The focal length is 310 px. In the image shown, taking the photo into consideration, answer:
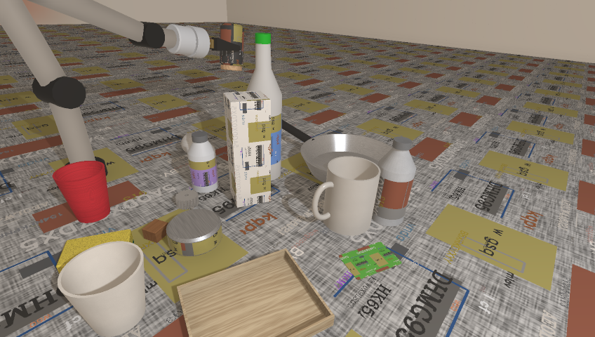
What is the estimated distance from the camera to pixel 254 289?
423mm

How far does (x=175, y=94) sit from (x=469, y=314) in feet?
4.055

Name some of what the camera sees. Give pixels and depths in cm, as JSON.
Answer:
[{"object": "cup", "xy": [104, 276], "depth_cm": 38.6}, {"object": "bottle", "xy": [394, 183], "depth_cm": 52.1}, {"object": "box", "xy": [248, 146], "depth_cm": 54.2}]

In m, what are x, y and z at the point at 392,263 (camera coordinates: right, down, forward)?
(0.149, 0.149, 0.480)

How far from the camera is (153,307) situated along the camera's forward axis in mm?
396

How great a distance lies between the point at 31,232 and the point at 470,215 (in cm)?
78.9

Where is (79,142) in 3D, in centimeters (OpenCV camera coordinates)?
(-43.6, -5.3, 61.2)

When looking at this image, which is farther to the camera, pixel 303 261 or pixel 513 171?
pixel 513 171

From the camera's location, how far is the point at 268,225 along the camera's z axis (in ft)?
1.810

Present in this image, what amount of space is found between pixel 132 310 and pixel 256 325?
0.478ft

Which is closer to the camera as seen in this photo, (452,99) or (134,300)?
(134,300)

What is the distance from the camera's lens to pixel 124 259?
38.8cm

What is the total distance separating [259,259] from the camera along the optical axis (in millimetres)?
453

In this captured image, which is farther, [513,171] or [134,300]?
[513,171]

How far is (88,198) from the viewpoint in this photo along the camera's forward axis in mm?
511

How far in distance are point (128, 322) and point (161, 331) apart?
1.50 inches

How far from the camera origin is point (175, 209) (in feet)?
1.905

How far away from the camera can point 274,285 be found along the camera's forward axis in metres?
0.431
